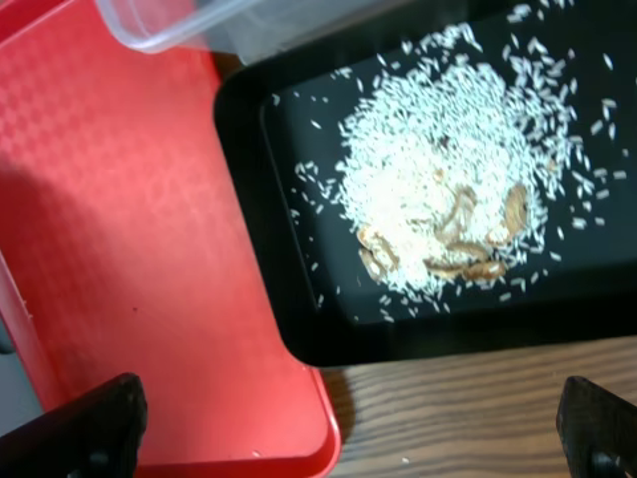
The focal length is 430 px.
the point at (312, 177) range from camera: 28.5 centimetres
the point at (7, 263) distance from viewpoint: 41.5 centimetres
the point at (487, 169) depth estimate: 24.1 centimetres
